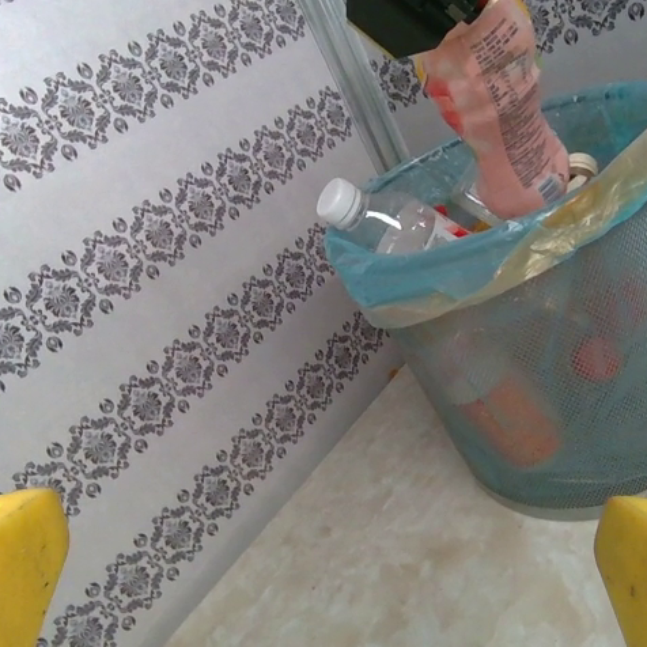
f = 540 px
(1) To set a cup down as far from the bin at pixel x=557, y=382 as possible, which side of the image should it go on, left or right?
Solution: Left
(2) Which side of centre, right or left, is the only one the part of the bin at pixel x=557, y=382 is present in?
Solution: Right
